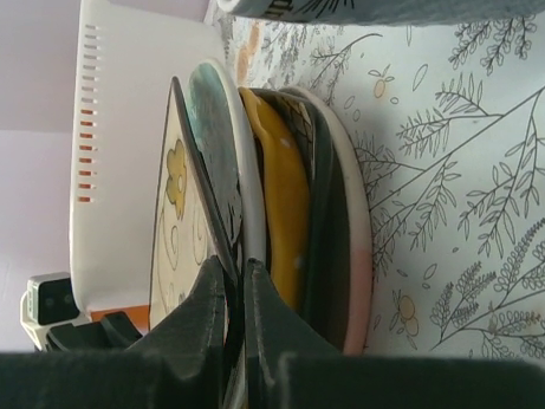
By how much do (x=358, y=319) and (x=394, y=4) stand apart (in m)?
0.139

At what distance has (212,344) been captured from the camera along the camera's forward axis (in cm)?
8.0

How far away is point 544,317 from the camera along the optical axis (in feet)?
0.430

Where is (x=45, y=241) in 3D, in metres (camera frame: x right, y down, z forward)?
(-0.468, 0.077, 0.925)

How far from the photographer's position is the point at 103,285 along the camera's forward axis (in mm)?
383

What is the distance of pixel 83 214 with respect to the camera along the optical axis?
0.371 m

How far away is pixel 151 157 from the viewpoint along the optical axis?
1.348 feet

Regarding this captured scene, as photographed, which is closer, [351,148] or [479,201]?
[479,201]

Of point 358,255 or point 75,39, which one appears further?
point 75,39

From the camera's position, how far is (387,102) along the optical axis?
0.208 m

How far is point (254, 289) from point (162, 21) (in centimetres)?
41.8

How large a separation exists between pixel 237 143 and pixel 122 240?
232mm

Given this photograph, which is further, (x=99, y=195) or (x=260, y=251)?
(x=99, y=195)

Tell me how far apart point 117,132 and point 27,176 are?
0.662m

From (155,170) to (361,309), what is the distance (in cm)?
26.0

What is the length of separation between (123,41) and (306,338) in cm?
41.2

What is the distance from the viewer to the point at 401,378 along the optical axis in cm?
3.3

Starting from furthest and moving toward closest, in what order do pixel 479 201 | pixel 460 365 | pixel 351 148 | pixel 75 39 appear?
pixel 75 39
pixel 351 148
pixel 479 201
pixel 460 365

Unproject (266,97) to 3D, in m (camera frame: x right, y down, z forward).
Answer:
(-0.003, -0.056, 0.245)

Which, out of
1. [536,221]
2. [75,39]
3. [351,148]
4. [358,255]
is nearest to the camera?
[536,221]

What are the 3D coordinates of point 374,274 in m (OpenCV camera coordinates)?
(0.046, 0.032, 0.214)

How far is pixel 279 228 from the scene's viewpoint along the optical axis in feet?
0.649

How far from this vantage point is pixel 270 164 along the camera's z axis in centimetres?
20.8
